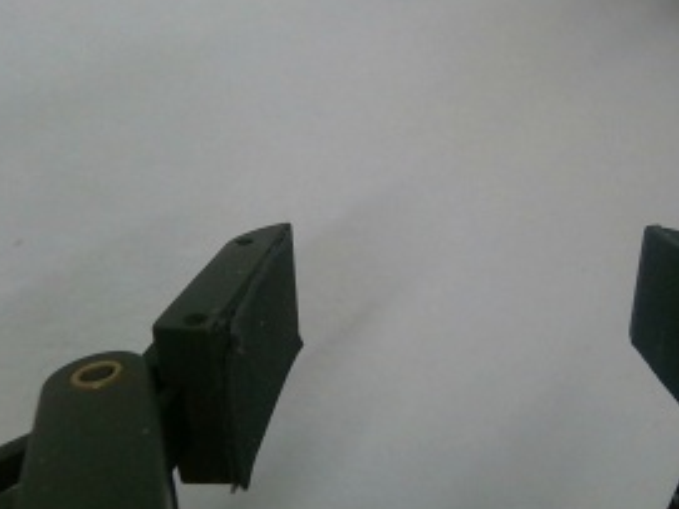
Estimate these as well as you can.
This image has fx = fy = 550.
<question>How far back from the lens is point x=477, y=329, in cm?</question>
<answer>It's roughly 17.4 cm from the lens.</answer>
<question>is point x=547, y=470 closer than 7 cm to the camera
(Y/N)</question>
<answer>N</answer>
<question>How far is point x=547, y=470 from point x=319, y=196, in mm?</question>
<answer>Straight line: 112 mm.</answer>
